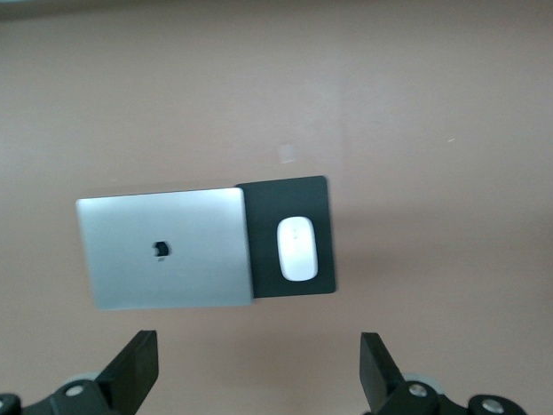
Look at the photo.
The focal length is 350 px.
extra depth of point x=544, y=224 over point x=406, y=381:
0.443 meters
depth reading for point x=51, y=85:
0.604 meters
distance camera to point x=163, y=178:
0.607 meters
point x=387, y=335 camera distance:
0.606 meters
estimated depth of point x=458, y=239:
0.568 meters
sensor-to-point x=24, y=310 distance:
0.677 meters
spatial distance point x=163, y=178 to point x=458, y=239:
0.515 meters
Euclidean point x=24, y=310–point x=406, y=381:
0.797 meters
